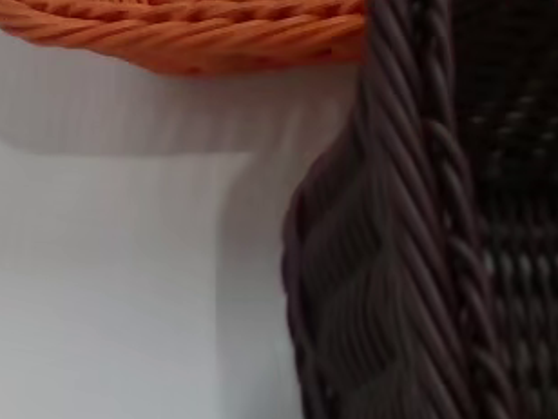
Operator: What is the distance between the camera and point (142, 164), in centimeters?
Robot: around 44.8 cm
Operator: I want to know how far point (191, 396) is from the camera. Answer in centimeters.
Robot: around 40.6 cm
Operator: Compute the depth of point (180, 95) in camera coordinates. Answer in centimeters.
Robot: around 45.7 cm
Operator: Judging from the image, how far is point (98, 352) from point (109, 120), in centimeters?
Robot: around 9.9 cm
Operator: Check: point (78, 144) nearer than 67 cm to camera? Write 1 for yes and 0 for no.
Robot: 1
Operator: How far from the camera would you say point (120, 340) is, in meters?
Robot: around 0.420 m
